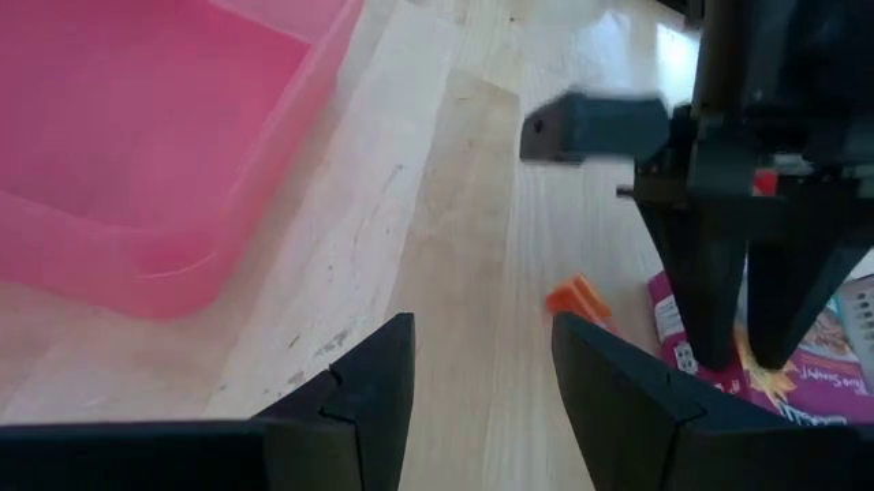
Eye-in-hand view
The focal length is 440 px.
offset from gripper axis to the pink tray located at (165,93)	0.13 m left, 0.05 m up
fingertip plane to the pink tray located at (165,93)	0.10 m
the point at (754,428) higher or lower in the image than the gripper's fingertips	lower
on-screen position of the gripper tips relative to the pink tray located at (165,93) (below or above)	below
